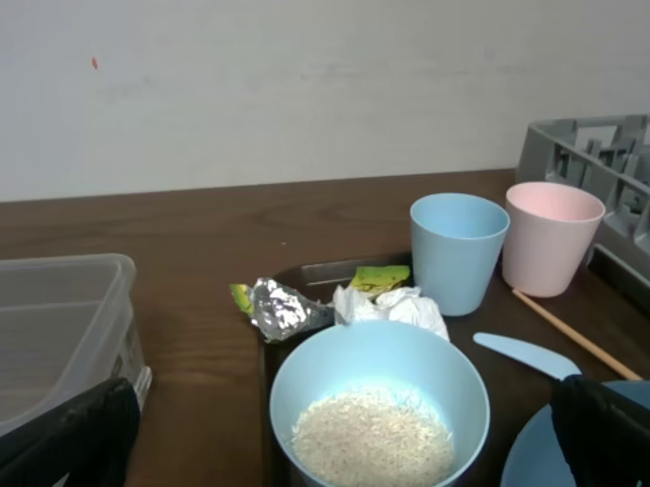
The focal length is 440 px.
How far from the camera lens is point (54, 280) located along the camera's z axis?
0.926 ft

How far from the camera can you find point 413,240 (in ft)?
1.114

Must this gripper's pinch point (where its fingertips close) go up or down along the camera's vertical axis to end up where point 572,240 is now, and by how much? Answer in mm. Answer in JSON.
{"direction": "up", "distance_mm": 36}

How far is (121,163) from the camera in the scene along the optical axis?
1.918 ft

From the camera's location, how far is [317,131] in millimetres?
586

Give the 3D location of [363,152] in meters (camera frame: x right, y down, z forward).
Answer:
(0.054, -0.126, 0.605)

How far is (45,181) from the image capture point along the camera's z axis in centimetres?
59.0

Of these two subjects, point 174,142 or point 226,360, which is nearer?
point 226,360

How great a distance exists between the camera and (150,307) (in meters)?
0.388

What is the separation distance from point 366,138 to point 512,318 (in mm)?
333

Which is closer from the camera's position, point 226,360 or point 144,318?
point 226,360

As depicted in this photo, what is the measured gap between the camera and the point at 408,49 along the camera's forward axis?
544mm

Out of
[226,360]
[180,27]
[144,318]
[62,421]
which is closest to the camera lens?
[62,421]

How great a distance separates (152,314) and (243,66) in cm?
32.1

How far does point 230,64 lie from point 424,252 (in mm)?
358

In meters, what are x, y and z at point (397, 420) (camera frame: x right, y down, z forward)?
(0.043, 0.105, 0.259)

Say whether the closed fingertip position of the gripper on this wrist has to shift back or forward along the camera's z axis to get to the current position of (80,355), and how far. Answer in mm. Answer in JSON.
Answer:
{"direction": "forward", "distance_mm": 114}

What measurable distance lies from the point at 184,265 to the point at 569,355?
13.74 inches

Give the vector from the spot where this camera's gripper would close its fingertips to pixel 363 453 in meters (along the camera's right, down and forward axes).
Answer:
(0.017, 0.080, 0.141)

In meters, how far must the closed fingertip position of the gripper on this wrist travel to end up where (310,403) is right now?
0.184

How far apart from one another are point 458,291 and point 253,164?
0.362 m

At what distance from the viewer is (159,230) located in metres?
0.508

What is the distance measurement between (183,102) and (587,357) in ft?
1.673

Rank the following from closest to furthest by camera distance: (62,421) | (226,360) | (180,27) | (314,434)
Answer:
(62,421)
(314,434)
(226,360)
(180,27)

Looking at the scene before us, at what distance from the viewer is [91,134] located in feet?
1.850

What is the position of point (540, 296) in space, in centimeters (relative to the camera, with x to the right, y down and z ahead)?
(18.6, 4.6, 36.8)

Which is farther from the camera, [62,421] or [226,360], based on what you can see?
[226,360]
